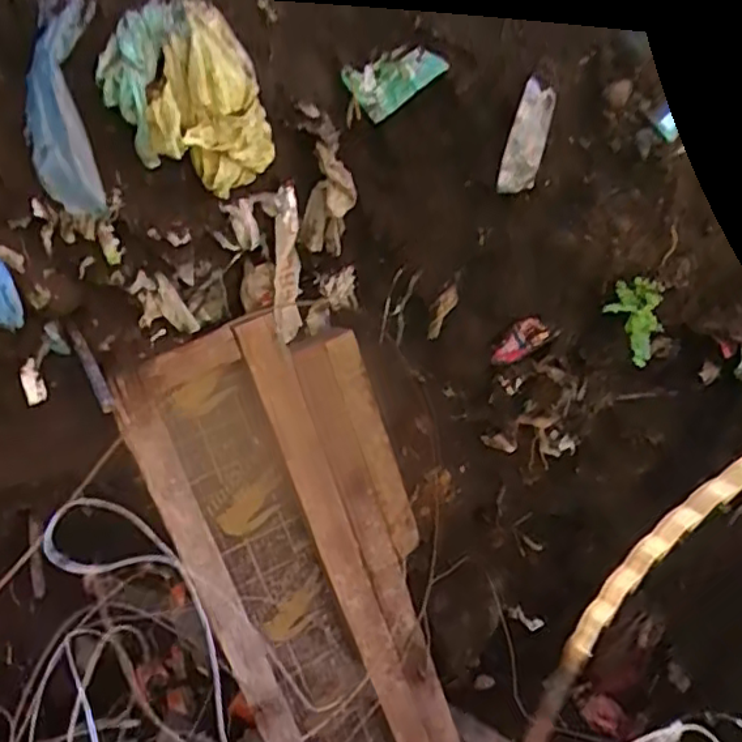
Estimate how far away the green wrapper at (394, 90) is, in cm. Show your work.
Edge pixels: (357, 113), (434, 53)
Real size ≈ 10.2 cm
Size in pixels = sqrt((434 - 357)^2 + (113 - 53)^2) = 98 px
Focal length ≈ 740 px
Distance = focal length * real size / size in pixels = 740 * 10.2 / 98 = 77.0 cm
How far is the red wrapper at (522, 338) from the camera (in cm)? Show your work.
Edge pixels: (491, 362), (544, 323)
Real size ≈ 7.9 cm
Size in pixels = sqrt((544 - 491)^2 + (362 - 323)^2) = 66 px
Distance = focal length * real size / size in pixels = 740 * 7.9 / 66 = 88.6 cm
